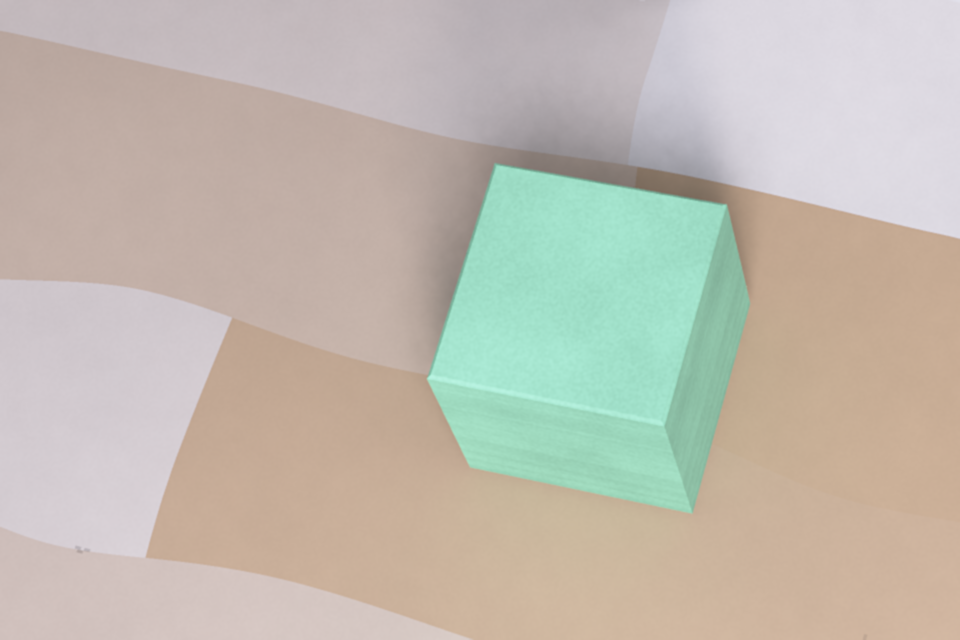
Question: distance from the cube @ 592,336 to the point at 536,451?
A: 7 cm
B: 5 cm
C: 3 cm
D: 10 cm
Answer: C: 3 cm

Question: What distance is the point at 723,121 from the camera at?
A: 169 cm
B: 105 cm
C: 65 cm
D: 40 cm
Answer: C: 65 cm

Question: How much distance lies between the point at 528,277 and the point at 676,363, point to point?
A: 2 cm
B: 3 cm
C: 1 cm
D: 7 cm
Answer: B: 3 cm

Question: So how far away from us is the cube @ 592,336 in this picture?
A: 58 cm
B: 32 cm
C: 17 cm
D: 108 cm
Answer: A: 58 cm

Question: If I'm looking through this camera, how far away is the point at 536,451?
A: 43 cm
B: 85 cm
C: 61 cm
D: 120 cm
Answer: C: 61 cm

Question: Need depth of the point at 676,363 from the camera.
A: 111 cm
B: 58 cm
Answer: B: 58 cm

